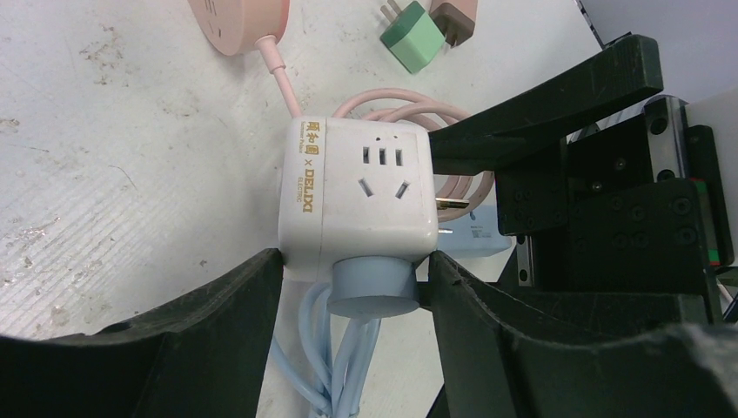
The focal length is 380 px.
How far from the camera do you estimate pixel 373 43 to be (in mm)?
329

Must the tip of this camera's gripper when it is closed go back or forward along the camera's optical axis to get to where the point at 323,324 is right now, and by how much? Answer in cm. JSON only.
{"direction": "forward", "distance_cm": 8.7}

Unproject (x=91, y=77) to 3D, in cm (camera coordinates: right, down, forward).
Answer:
(-16.2, -8.0, 21.9)

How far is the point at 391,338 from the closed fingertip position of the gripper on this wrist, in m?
0.181

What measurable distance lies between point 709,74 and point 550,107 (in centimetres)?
62.0

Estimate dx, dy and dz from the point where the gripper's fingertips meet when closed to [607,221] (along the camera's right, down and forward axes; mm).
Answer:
(101, -14, 0)

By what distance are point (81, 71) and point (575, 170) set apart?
27.5cm

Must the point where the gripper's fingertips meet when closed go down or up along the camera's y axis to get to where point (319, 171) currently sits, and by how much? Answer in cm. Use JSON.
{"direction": "up", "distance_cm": 3.2}

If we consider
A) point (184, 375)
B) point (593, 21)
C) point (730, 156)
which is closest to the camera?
point (184, 375)

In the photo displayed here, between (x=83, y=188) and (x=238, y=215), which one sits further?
(x=238, y=215)

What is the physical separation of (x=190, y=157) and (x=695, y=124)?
256mm

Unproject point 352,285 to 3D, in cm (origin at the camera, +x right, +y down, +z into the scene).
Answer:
(-0.5, 2.6, 13.5)

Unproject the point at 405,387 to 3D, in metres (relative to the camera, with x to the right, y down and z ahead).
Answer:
(0.031, 0.143, 0.309)

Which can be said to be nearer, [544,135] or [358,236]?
[358,236]

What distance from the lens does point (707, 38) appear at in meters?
0.529

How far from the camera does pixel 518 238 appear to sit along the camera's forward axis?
0.204m

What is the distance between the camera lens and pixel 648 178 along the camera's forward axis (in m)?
0.151

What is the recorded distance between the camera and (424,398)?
0.318m

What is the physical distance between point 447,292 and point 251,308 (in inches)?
2.25

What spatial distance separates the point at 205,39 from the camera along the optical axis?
0.255 m

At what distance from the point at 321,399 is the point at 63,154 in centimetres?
20.9

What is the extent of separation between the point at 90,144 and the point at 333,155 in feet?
0.548

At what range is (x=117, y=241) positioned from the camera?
0.217 metres

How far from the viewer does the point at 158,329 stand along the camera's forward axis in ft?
0.237

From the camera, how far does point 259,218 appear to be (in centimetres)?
26.2

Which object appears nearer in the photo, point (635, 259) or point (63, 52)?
point (635, 259)

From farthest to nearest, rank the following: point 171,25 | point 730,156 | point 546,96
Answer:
point 171,25 > point 546,96 > point 730,156
